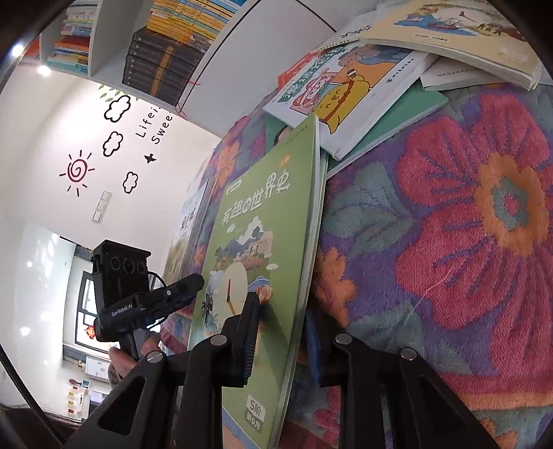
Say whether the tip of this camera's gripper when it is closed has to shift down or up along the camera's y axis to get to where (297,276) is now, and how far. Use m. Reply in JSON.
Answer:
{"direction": "up", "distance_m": 0.020}

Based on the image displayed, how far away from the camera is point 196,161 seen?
5.585 feet

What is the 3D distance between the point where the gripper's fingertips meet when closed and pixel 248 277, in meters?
0.031

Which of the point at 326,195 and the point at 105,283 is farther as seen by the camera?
the point at 105,283

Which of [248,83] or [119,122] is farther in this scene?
[119,122]

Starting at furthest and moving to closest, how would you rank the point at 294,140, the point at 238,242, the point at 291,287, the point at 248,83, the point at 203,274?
the point at 248,83 > the point at 203,274 > the point at 238,242 > the point at 294,140 > the point at 291,287

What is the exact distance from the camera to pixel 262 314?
0.121 meters

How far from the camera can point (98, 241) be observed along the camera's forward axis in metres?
1.159

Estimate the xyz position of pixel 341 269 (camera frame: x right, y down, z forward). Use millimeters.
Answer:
(33, 13, 106)

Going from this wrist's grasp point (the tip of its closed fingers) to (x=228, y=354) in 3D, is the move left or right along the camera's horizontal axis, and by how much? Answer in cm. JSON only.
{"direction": "left", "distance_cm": 2.0}

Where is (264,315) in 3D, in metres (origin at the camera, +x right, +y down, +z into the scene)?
(-0.008, 0.041, 0.119)

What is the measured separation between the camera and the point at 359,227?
10.6 centimetres

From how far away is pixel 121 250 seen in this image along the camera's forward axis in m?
0.231

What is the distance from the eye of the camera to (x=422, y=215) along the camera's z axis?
8.0cm

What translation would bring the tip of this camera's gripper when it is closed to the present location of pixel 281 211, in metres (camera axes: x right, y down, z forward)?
(0.001, -0.058, 0.009)

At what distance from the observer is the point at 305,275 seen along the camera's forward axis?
111 millimetres

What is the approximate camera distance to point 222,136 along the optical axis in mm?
627

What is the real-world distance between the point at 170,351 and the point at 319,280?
10.97 inches

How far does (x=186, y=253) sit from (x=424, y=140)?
0.341 m

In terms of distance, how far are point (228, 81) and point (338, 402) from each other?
0.605m

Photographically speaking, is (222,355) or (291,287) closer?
(222,355)

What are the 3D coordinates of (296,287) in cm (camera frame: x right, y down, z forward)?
(0.9, 2.2, 10.8)

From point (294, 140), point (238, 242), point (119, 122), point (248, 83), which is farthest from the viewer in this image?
point (119, 122)

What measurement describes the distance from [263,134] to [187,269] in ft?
0.755

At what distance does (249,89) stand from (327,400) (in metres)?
0.591

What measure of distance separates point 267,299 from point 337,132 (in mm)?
120

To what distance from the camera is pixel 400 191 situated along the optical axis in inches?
3.65
